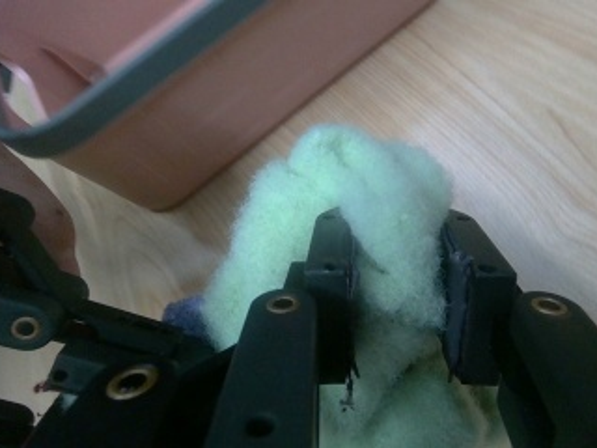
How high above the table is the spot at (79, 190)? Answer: ~0.0 centimeters
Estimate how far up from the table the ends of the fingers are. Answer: ~8.1 centimeters
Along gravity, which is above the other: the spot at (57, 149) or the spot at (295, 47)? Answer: The spot at (57, 149)
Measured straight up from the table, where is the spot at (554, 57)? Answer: ~0.0 centimeters
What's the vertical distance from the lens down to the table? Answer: ~18.4 centimeters
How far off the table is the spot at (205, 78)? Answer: ~6.1 centimeters
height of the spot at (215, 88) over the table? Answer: ~5.3 centimeters
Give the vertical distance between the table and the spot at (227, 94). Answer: ~4.5 centimeters
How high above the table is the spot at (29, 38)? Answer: ~5.0 centimeters
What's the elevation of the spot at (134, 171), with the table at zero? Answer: ~4.1 centimeters
